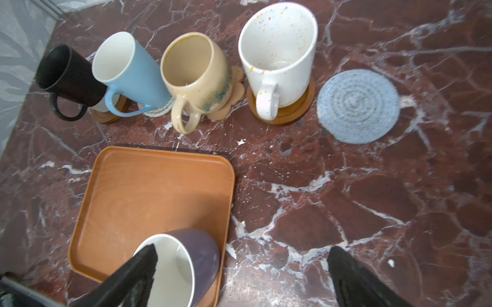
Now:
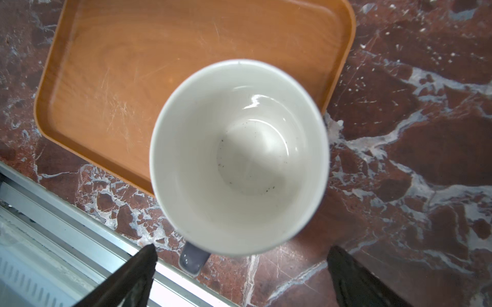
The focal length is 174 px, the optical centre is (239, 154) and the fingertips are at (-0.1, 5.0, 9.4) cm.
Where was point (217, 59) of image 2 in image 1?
[172, 199]
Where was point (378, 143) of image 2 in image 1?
[265, 231]
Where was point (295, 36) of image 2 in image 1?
[210, 178]
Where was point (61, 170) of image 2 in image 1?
[84, 292]
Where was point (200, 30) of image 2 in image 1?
[161, 183]
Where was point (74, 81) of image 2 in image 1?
[92, 227]
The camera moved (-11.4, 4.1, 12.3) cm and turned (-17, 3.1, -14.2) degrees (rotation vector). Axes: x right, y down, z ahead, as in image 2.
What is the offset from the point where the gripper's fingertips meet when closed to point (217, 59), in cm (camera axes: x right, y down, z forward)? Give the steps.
Match in image 1: (172, 199)
Lens distortion: small, but non-square pixels can throw off triangulation
Depth by eye ≈ 17.6 cm
Right of the camera ≈ -2.3 cm
Down from the camera ≈ -9.0 cm
From the fingertips = (right, down, depth) - fingertips = (-2.3, -9.0, 17.6) - (-0.1, 5.0, 9.4) = (-2.2, -14.0, 8.2) cm
Is that point where the fingertips would close? no
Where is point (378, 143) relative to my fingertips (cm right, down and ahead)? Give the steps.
Match in image 1: (265, 231)
Lens distortion: small
Without the rotation = (265, 231) rotated by (17, -3.1, 14.2) degrees = (242, 178)
Shift in x = 242 - 378 = -136 px
Pixels from centre = 242 - 239 = 3 px
Depth = (focal length × move right - pixels from centre × move ahead) / shift = (174 × (-11.4) - 3 × 12.3) / (-136) = (-1983.6 - 36.9) / (-136) = -2020.5 / (-136) = 14.9 cm
Right of the camera = (x - centre x) × depth / focal length = (378 - 239) × 14.9 / 174 = 11.9 cm
Down from the camera = (y - centre y) × depth / focal length = (143 - 154) × 14.9 / 174 = -0.9 cm
From the fingertips = (right, down, depth) - fingertips = (11.9, -0.9, 14.9) - (-0.1, 5.0, 9.4) = (12.0, -5.9, 5.5) cm
Is that point where the fingertips would close? no
